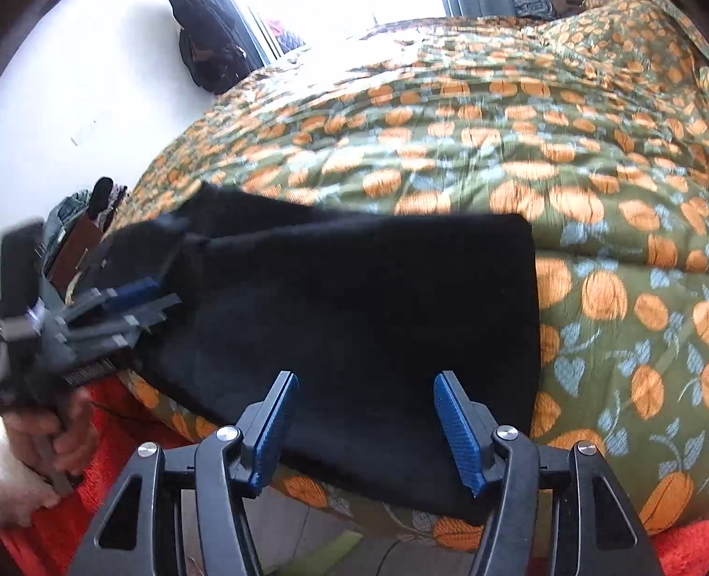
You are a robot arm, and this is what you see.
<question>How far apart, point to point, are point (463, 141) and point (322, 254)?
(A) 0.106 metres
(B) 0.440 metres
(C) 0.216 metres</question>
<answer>(C) 0.216 metres</answer>
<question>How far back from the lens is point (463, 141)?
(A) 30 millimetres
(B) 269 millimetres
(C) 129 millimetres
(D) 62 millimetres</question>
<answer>(B) 269 millimetres</answer>
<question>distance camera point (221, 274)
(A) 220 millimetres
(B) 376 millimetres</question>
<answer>(A) 220 millimetres</answer>
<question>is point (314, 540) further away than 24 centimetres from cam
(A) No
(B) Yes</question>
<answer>(B) Yes</answer>
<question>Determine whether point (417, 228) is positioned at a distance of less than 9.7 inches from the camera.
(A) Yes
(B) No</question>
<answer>(A) Yes</answer>
